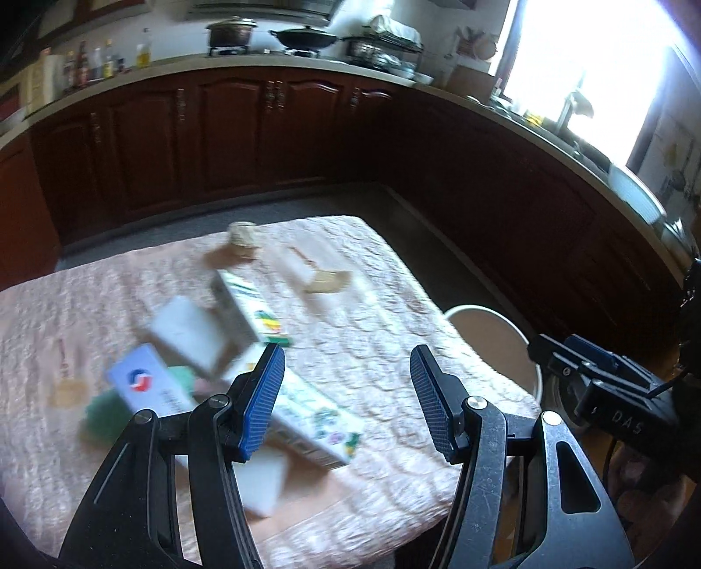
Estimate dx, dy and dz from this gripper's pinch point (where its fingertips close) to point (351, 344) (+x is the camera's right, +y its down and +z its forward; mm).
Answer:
(6, 31, 173)

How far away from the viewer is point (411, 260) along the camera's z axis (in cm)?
132.6

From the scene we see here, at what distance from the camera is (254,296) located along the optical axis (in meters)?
0.28

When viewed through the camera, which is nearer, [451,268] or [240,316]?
[240,316]

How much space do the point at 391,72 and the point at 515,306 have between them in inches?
62.60

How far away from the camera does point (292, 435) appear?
0.18 m

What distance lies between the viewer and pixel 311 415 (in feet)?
0.62

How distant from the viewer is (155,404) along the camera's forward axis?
153 mm

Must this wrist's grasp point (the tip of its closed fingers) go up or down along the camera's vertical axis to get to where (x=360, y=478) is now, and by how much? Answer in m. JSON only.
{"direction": "down", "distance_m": 0.127}

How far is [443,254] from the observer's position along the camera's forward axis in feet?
4.62

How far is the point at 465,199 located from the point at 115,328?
1444mm

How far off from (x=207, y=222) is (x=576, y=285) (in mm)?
1734

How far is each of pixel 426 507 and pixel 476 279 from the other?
4.423 feet

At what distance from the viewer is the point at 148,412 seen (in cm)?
6.2

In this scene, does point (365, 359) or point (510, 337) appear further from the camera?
point (510, 337)

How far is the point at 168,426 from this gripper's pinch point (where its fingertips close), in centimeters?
8.8

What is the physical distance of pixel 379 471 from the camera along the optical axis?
193 mm

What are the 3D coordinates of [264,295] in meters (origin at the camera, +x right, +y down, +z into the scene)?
(-0.102, 0.011, 0.328)

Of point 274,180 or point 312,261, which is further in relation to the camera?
point 274,180

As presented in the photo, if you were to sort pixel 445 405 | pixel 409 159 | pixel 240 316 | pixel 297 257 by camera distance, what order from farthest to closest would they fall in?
pixel 409 159 > pixel 297 257 > pixel 240 316 > pixel 445 405

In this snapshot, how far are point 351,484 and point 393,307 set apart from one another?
22.7 centimetres

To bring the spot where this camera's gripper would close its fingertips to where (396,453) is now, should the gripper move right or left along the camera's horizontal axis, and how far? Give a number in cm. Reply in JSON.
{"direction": "right", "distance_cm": 4.6}

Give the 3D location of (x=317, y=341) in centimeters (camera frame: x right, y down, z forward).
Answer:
(-3.3, 6.2, 29.9)

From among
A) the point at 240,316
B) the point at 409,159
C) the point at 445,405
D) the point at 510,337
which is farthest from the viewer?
the point at 409,159

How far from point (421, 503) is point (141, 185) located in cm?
140.0

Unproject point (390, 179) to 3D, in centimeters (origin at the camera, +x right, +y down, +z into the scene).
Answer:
(28.9, -70.8, 167.8)

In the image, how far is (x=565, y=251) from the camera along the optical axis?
856mm
